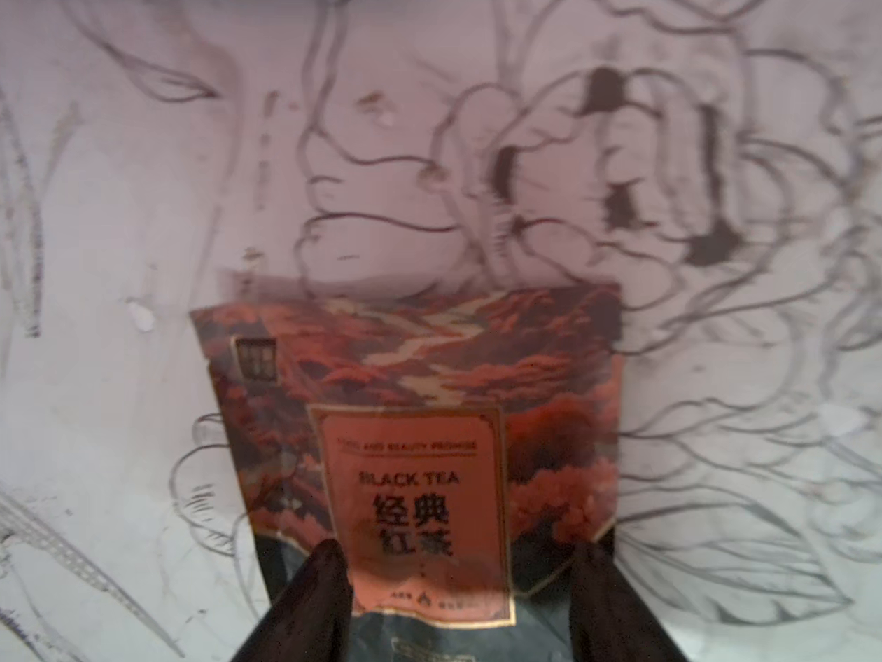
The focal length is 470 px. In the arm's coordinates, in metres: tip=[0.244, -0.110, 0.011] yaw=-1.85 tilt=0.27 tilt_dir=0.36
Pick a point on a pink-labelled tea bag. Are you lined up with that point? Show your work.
Pink-labelled tea bag: at (415, 443)
Spot straight below the gripper: (461, 568)
Error right in the picture ~ -0.008 m
Error up in the picture ~ 0.028 m
Picture right, in the arm's axes = (cos(yaw), sin(yaw)) = (cos(-1.85), sin(-1.85)) = (-0.276, -0.961)
Picture up, in the arm's axes = (-sin(yaw), cos(yaw)) = (0.961, -0.276)
Move = error right * picture right + error up * picture up = -0.008 * (-0.276, -0.961) + 0.028 * (0.961, -0.276) = (0.029, 0.000) m
Goal = tip + move = (0.244, -0.110) + (0.029, 0.000) = (0.273, -0.110) m
Distance to move = sqrt(0.029**2 + 0.000**2) = 0.029 m
Lined up (within 0.02 m)? 0.029 >= 0.02, so no
